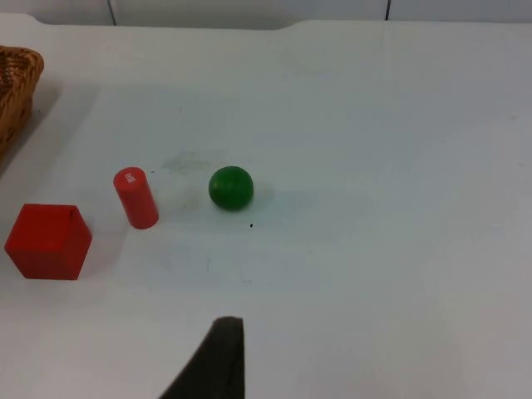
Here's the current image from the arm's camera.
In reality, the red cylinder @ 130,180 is 2.7 cm wide.
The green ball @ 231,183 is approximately 4.3 cm in width.
